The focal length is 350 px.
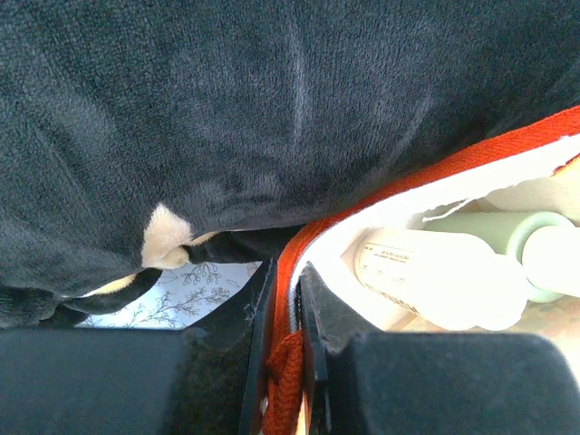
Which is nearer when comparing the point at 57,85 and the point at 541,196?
the point at 57,85

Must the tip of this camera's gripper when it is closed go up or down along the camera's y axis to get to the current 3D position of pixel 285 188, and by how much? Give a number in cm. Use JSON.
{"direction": "up", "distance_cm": 3.5}

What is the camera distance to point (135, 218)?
0.150m

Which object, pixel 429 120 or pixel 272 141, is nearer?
pixel 272 141

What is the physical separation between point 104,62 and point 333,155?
0.097 metres

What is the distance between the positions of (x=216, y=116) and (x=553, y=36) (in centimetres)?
15.8

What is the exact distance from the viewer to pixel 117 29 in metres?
0.104

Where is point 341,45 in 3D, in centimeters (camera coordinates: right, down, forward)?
(1.8, -6.5, 12.8)

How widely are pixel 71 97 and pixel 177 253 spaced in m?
0.145

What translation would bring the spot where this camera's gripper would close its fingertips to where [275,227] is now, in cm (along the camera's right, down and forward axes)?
(-0.8, -1.6, 8.2)

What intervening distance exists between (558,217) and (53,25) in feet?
1.032

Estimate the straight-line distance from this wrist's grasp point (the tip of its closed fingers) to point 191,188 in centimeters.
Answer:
5.1

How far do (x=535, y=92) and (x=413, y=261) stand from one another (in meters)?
0.125

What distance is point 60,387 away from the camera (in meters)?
0.030

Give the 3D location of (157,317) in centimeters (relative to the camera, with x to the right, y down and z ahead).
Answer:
(-12.2, 8.6, 31.6)

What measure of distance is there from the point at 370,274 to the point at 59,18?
26.9 cm

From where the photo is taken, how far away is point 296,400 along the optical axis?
9.6cm

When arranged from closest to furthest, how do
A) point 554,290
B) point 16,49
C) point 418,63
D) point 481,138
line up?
point 16,49 → point 418,63 → point 481,138 → point 554,290

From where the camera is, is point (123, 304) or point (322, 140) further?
point (123, 304)

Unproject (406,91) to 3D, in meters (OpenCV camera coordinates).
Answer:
(0.049, -0.056, 0.149)

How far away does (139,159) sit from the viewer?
0.426 ft

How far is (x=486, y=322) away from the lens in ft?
0.717

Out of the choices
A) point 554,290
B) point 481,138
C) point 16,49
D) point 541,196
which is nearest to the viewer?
point 16,49

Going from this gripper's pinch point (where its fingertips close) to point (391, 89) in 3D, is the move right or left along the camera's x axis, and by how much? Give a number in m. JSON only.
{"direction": "right", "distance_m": 0.045}

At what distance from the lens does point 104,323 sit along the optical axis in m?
0.302

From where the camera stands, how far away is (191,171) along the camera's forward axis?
143 mm

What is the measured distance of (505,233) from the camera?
260 millimetres
